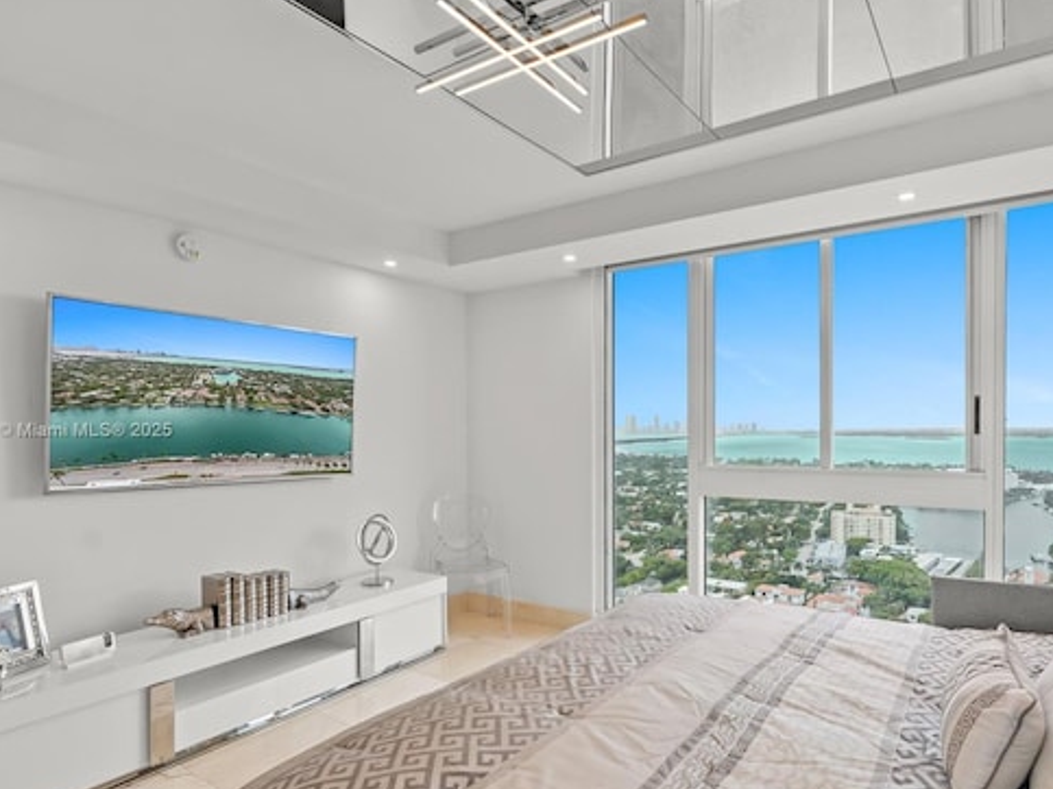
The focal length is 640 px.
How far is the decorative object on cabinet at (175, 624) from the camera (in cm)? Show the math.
Edges: (145, 622), (213, 620)
Real size ≈ 30.8 cm
Size in the image = √((213 − 145)² + (622 − 620)²) = 68 px
Depth = focal length × real size / size in the image = 640 × 30.8 / 68 = 289.9 cm
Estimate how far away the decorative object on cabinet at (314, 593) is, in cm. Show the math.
Edges: (289, 597), (338, 589)
Real size ≈ 26.5 cm
Size in the image = √((338 − 289)² + (597 − 589)²) = 50 px
Depth = focal length × real size / size in the image = 640 × 26.5 / 50 = 339.2 cm
